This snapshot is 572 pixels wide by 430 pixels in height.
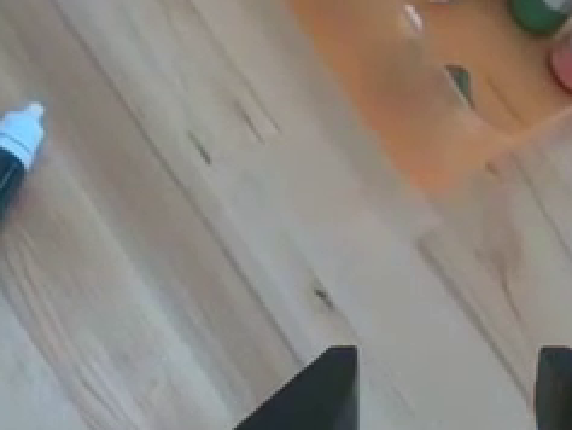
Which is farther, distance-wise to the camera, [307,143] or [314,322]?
[307,143]

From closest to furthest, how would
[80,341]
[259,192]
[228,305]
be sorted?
[80,341]
[228,305]
[259,192]

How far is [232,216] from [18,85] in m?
0.094

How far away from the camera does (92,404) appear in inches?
10.71

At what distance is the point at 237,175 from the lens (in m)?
0.328

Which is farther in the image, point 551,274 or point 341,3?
point 551,274

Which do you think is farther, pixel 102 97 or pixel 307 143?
pixel 307 143

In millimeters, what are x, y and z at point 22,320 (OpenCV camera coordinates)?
(-88, 36, 276)

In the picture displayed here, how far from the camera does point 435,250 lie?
34.6 cm

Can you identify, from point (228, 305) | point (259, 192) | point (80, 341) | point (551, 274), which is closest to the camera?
point (80, 341)

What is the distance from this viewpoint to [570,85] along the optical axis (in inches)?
16.24

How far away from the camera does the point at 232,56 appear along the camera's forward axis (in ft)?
1.156

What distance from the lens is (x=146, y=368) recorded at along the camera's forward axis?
11.13 inches

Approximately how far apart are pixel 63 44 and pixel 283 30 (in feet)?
0.323

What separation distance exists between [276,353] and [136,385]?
0.053 meters

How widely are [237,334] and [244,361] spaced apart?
0.034 feet

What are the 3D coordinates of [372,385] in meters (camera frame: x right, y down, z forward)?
(0.035, 0.068, 0.309)

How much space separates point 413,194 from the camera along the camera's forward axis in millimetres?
355

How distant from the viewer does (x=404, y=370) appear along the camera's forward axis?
31.6 cm

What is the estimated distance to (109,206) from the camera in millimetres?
304

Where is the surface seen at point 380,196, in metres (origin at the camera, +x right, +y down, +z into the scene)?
(0.043, -0.008, 0.348)

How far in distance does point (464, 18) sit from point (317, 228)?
161mm

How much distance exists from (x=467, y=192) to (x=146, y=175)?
0.150 meters
